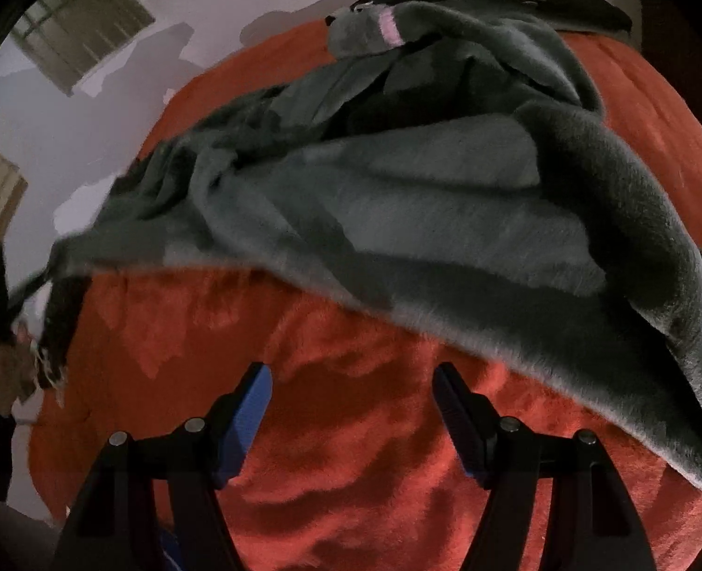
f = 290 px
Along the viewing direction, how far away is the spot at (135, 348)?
Around 24.7 centimeters.
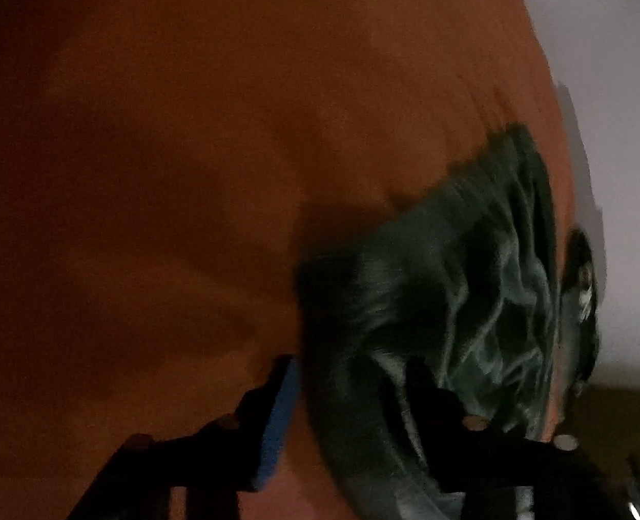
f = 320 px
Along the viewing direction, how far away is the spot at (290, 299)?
Around 13.2 centimeters.
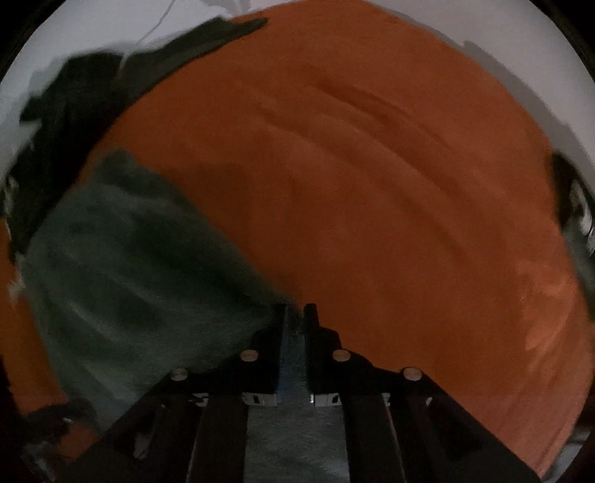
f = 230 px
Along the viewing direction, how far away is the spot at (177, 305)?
Around 12.9 centimeters.
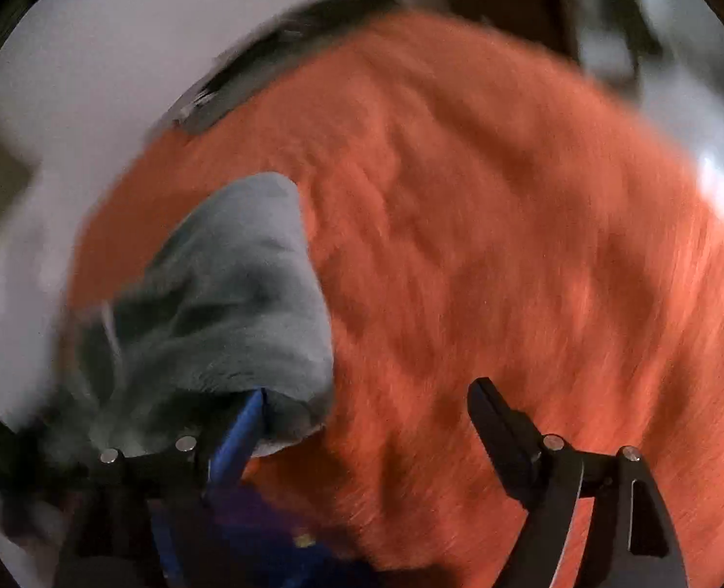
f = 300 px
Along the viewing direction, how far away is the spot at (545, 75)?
Around 23.0 centimeters.
